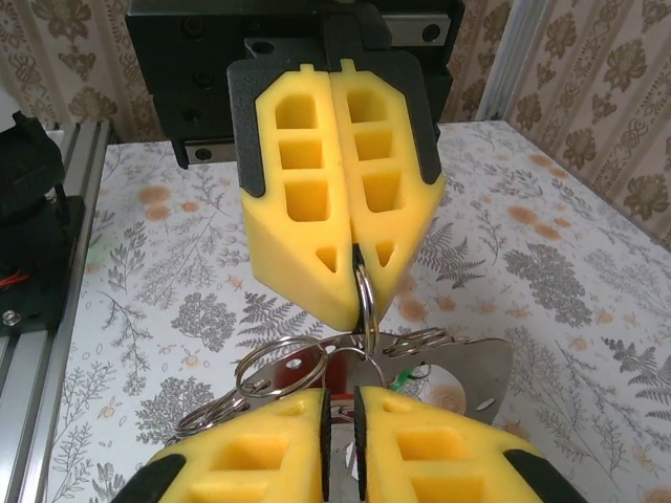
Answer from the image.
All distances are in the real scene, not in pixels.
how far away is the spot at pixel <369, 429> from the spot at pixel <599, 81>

Around 76.3 cm, point to point.

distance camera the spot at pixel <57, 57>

That's 58.1 cm.

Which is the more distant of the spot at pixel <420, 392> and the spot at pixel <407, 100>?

That would be the spot at pixel <420, 392>.

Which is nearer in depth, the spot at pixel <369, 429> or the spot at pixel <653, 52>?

The spot at pixel <369, 429> is nearer.

